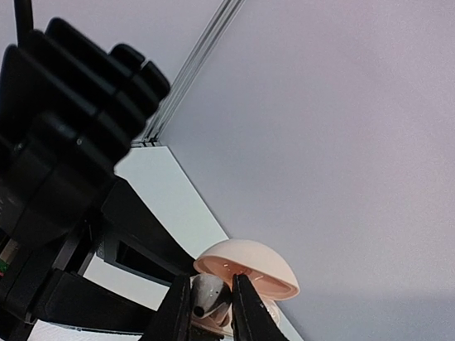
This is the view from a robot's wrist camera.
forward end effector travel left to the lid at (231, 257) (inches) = 0.5
